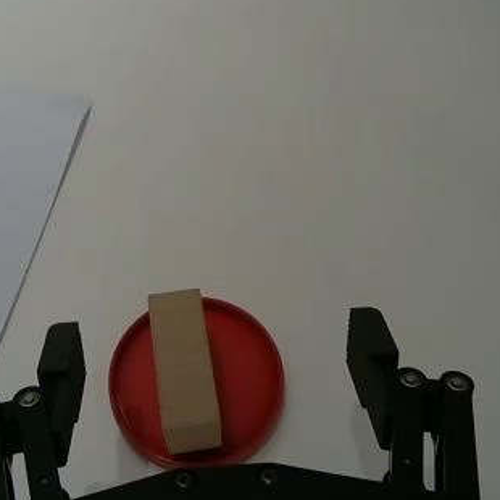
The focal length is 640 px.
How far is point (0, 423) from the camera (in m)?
0.142
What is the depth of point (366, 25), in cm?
35.5
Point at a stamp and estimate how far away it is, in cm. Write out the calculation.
Position in the image: (186, 370)
Edges: (172, 292), (195, 450)
Size in pixels = √((195 − 172)² + (450 − 292)²) = 160 px
Actual size ≈ 5.0 cm
Depth = focal length × actual size / size in pixels = 640 × 5.0 / 160 = 20.0 cm
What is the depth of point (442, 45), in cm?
34.4
